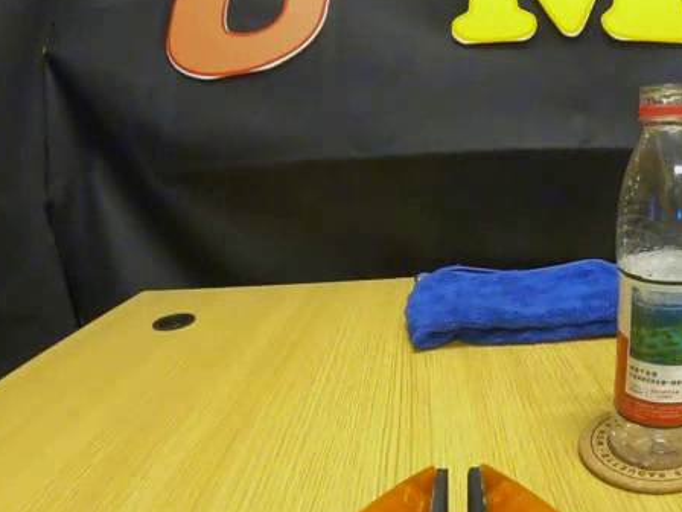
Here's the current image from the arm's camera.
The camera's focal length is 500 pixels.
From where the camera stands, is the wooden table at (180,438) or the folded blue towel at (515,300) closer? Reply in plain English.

Of the wooden table at (180,438) and the folded blue towel at (515,300), the lower depth value goes to the wooden table.

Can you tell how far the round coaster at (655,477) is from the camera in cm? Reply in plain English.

From the viewpoint of this photo, the round coaster at (655,477) is 18 centimeters away.

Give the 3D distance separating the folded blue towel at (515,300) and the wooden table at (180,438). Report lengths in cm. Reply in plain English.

The direct distance between the folded blue towel at (515,300) and the wooden table at (180,438) works out to 31 centimeters.

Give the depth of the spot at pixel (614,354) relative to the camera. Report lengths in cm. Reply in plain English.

Measured from the camera, the spot at pixel (614,354) is 34 centimeters away.

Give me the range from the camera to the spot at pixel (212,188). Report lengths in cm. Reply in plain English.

The estimated depth of the spot at pixel (212,188) from the camera is 67 centimeters.

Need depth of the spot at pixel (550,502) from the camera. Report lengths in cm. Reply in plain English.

Looking through the camera, the spot at pixel (550,502) is about 19 centimeters away.

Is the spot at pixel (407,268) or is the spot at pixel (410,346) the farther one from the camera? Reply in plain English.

In this photo, of the spot at pixel (407,268) and the spot at pixel (410,346), the more distant one is the spot at pixel (407,268).

